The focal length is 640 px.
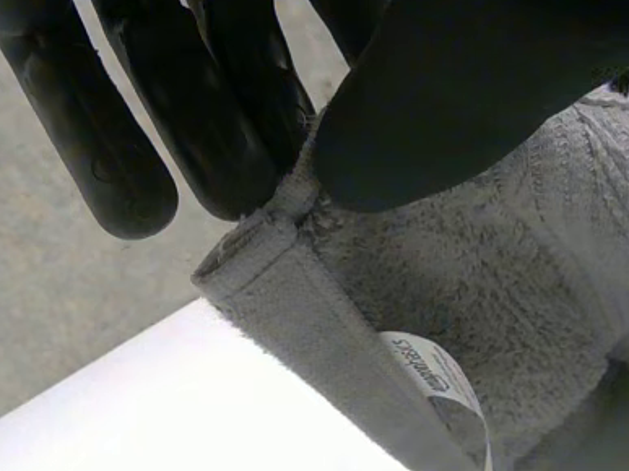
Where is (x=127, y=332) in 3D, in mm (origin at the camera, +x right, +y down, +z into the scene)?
(-222, 115, 757)

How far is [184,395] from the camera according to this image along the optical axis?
60.7cm

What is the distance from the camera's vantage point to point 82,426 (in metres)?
0.629

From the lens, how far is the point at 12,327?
0.714 meters

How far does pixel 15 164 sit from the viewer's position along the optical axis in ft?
2.253

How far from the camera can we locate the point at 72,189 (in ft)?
2.330

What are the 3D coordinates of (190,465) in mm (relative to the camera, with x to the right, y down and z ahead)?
(-100, 186, 515)

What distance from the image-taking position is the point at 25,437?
0.654m

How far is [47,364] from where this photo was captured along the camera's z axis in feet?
2.407

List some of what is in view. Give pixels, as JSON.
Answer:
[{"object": "small white label", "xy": [444, 375]}]

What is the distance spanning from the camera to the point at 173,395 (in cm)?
61.5
